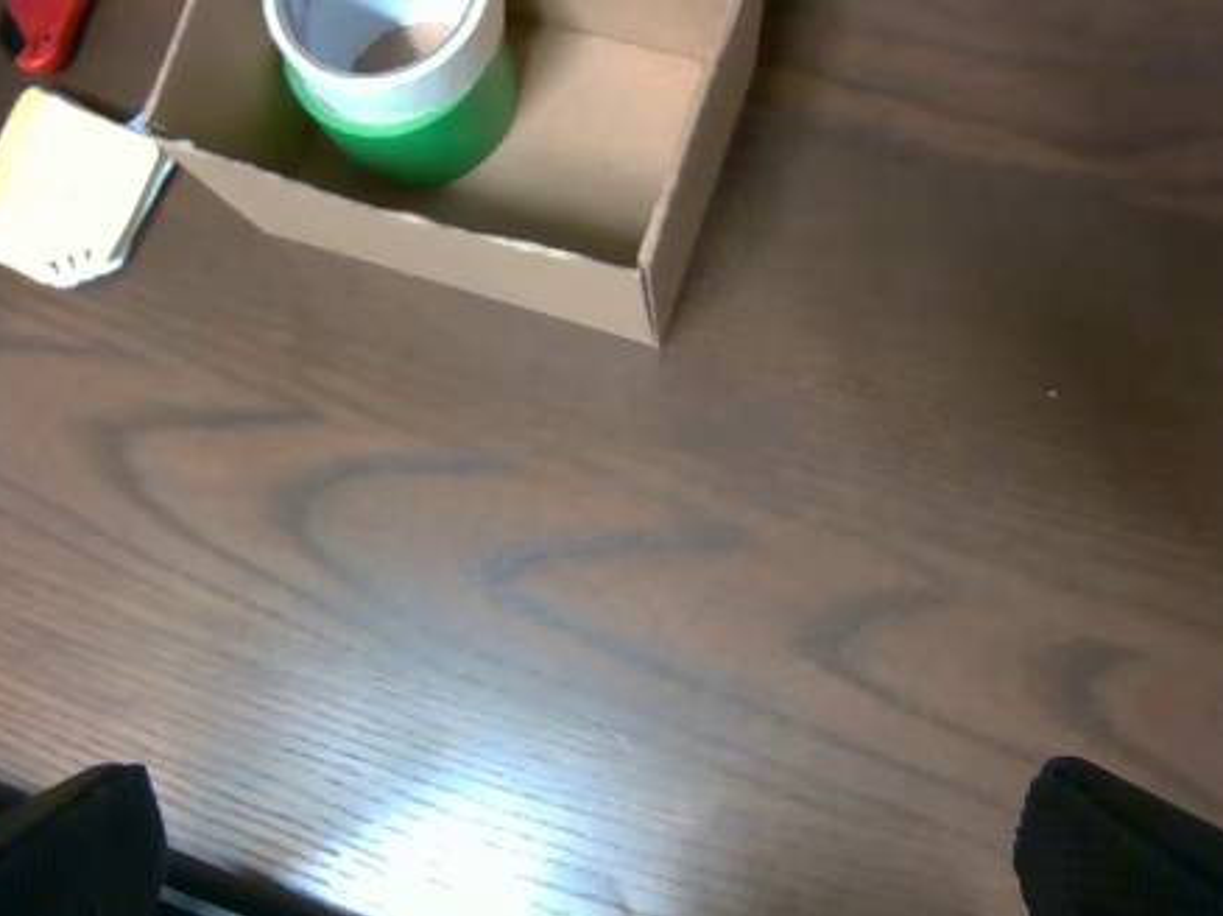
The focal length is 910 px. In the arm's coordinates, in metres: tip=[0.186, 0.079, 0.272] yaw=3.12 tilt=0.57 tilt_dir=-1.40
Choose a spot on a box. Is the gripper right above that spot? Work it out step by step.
Box: at (668, 57)
Going straight down, the gripper lands at: (668, 672)
Gap right in the image ≈ 0.000 m
Gap up in the image ≈ 0.269 m
Image right, in the arm's axes = (cos(yaw), sin(yaw)) = (cos(3.12), sin(3.12)) = (-1.000, 0.022)
Image up, in the arm's axes = (-sin(yaw), cos(yaw)) = (-0.022, -1.000)
Move = gap right · image right + gap up · image up = 0.000 · (-1.000, 0.022) + 0.269 · (-0.022, -1.000) = (-0.006, -0.269) m
Goal = tip + move = (0.186, 0.079) + (-0.006, -0.269) = (0.180, -0.190) m
Length of the move = √((-0.006)² + (-0.269)²) = 0.269 m
Lined up (within 0.02 m)? 0.269 ≥ 0.02, so no
